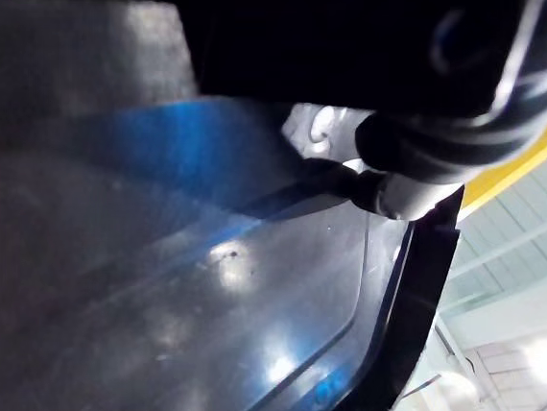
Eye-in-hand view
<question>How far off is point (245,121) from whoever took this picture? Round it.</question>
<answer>9cm</answer>
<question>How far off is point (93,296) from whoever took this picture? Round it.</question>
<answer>7cm</answer>
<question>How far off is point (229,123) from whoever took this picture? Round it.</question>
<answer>8cm</answer>
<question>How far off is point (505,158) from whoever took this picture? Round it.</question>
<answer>6cm</answer>
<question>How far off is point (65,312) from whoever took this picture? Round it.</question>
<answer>7cm</answer>
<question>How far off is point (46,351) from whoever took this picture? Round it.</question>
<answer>7cm</answer>
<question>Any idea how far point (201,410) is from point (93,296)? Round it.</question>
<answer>7cm</answer>
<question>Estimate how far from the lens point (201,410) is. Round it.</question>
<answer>11cm</answer>
